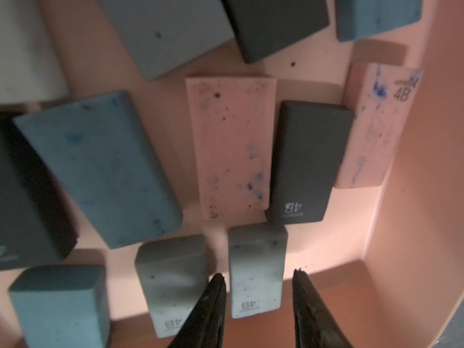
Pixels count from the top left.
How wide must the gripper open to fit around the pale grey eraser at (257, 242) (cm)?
I'd put it at 2.4 cm.
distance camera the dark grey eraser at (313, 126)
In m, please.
0.069 m, roughly.
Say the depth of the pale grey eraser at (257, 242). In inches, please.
3.3 in, roughly.
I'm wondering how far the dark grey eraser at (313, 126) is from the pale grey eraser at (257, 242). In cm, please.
About 4.7 cm, straight-line.
